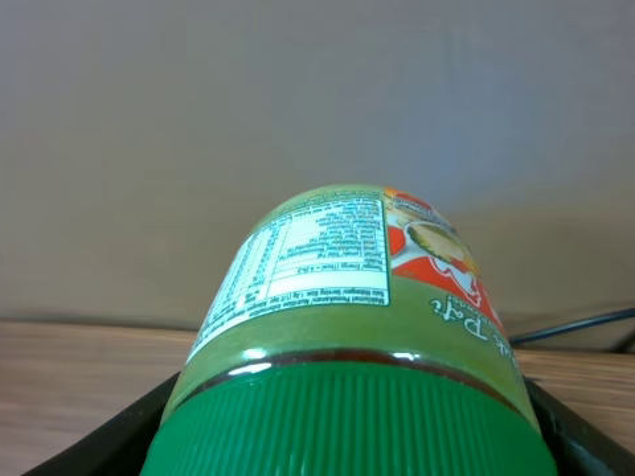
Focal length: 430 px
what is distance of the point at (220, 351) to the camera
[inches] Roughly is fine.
The point at (220, 351) sits about 3in away.
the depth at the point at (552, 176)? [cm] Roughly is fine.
Somewhere near 20cm.
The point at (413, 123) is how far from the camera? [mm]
The depth is 203mm.
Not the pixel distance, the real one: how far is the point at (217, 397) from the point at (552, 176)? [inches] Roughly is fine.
My estimate is 8in.
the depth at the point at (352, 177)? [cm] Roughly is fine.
Approximately 24cm.
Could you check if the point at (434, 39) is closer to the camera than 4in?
no
